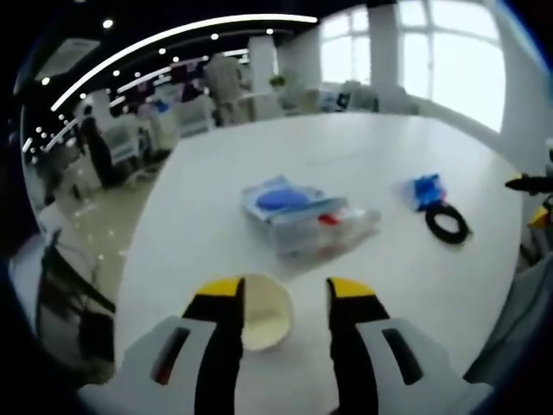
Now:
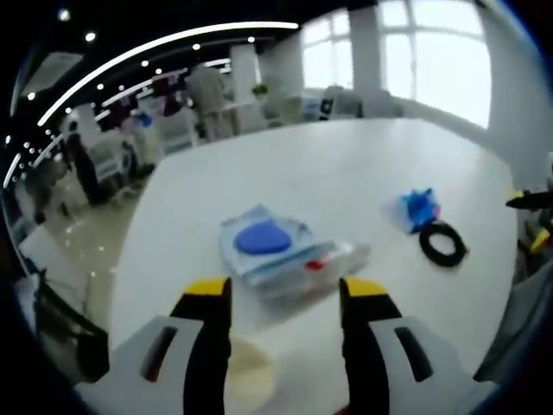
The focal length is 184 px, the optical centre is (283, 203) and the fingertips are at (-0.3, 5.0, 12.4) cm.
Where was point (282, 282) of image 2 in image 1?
[299, 234]
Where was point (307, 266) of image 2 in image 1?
[322, 219]
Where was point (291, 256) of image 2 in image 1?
[310, 205]
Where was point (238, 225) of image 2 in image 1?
[258, 191]
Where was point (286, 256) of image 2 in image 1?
[306, 204]
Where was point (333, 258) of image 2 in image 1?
[346, 217]
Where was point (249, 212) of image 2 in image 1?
[269, 181]
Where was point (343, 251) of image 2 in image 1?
[355, 213]
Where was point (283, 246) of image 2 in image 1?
[302, 204]
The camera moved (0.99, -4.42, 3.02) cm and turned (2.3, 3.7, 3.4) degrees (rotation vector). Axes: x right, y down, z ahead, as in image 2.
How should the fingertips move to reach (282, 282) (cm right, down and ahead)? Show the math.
Match in image 1: (299, 234)
Lens distortion: too large to triangulate
Estimated depth: about 20.5 cm
Right of the camera: about -0.1 cm
Down from the camera: about 9.4 cm
Offset = (right, down, depth) - fingertips = (-0.1, 9.4, 20.5) - (-0.3, 5.0, 12.4) = (0.2, 4.4, 8.1) cm
Between the fingers? no
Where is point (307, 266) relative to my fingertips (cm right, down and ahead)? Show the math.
Match in image 1: (322, 219)
Lens distortion: small
Corrected for the turn = (322, 219) rotated by (-2.3, -3.7, -3.4) degrees = (311, 224)
Parallax in y = 224 - 266 = -42 px
Pixels from centre = 224 - 203 = 21 px
Depth = (focal length * move down - pixels from centre * move ahead) / parallax = (184 * (-4.42) - 21 * 3.02) / (-42) = (-813.28 - 63.42) / (-42) = -876.7 / (-42) = 20.9 cm
Right of the camera: about 2.8 cm
Down from the camera: about 7.5 cm
Offset = (right, down, depth) - fingertips = (2.8, 7.5, 20.9) - (-0.3, 5.0, 12.4) = (3.1, 2.5, 8.5) cm
Between the fingers? no
